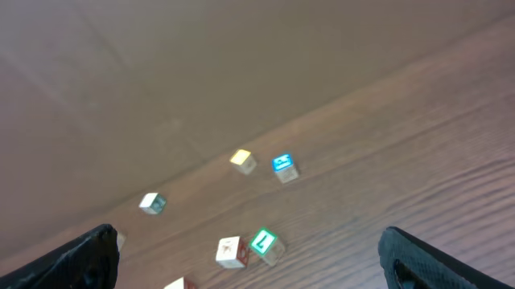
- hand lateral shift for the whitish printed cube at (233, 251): 2.9 cm to the left
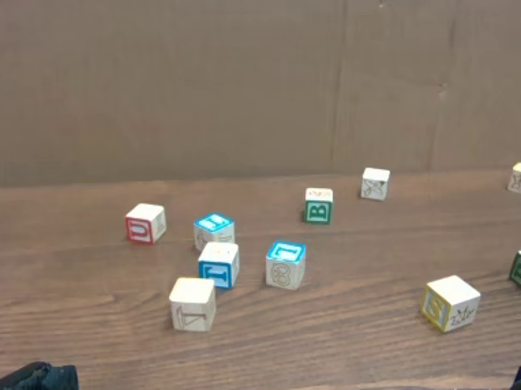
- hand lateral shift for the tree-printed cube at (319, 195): 5.1 cm to the right
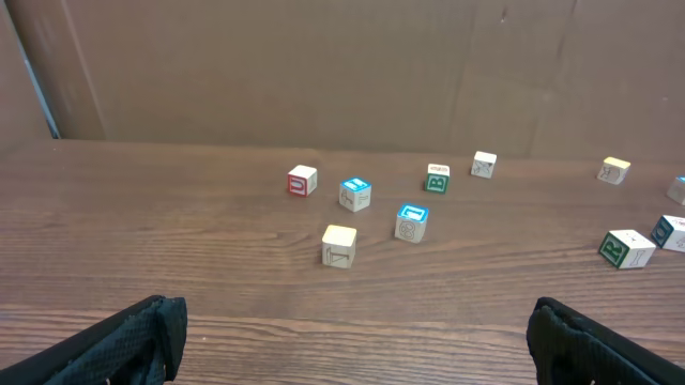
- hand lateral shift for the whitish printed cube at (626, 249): 29.5 cm to the right
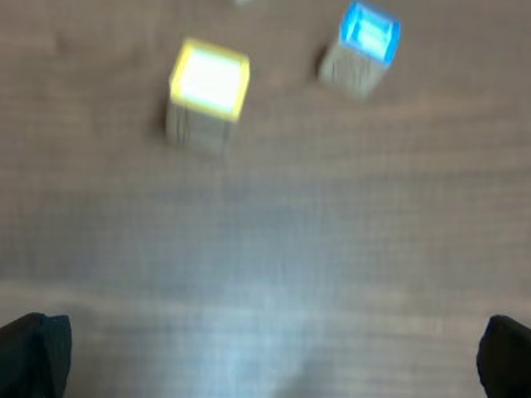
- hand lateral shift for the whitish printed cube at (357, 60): 5.2 cm to the right
